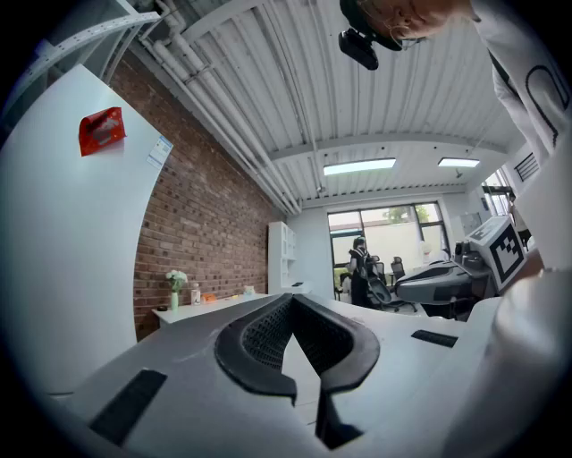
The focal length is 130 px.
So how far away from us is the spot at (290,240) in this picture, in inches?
About 113.1 in
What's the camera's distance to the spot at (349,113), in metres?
About 1.376 m
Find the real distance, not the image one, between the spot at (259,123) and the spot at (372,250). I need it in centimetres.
About 364.4 cm
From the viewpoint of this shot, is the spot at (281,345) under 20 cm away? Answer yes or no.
Yes
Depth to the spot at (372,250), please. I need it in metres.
About 3.175 m
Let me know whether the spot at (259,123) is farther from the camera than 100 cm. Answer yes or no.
Yes
